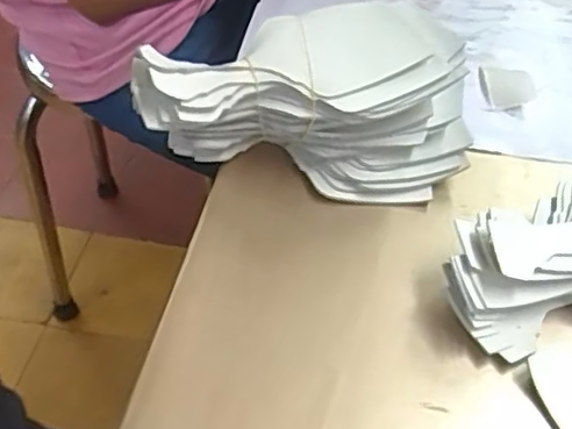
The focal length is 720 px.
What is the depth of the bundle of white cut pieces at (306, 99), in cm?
49.1
